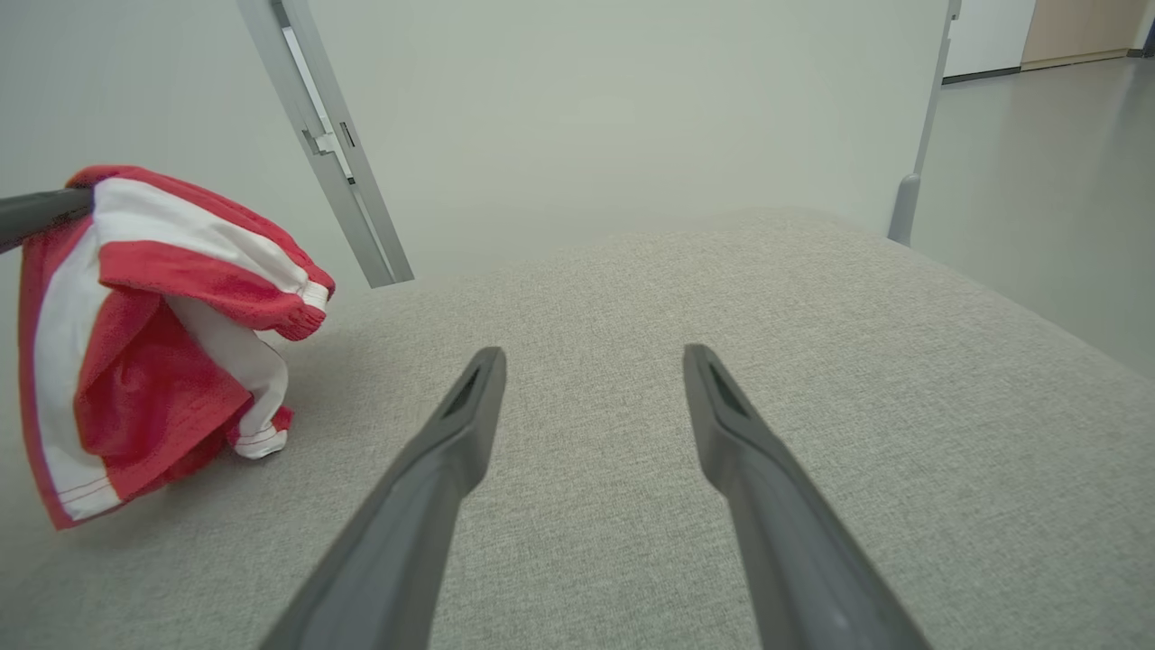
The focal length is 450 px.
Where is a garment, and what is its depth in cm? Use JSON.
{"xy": [152, 360], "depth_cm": 21.2}
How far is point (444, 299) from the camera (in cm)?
39.8
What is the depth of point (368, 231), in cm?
71.8
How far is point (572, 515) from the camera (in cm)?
20.5
